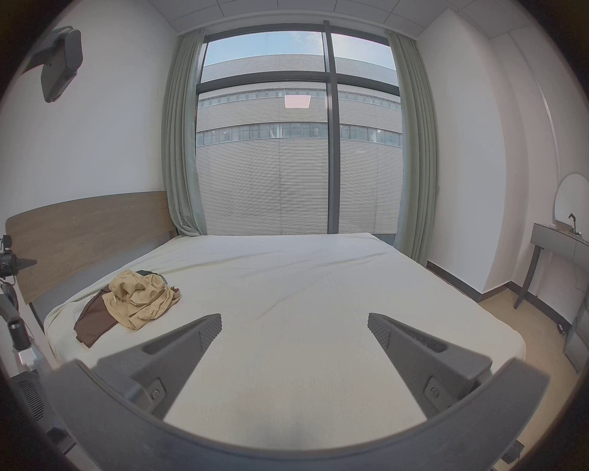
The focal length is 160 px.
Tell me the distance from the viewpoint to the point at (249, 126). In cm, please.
Around 131.5 centimeters.
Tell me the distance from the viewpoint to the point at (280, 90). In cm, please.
Around 123.3 centimeters.
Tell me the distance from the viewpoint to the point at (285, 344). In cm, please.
Around 38.1 centimeters.
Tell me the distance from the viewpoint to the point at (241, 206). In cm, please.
Around 151.4 centimeters.
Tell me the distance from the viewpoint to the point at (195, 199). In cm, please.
Around 134.4 centimeters.
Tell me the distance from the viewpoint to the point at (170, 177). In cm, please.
Around 121.3 centimeters.
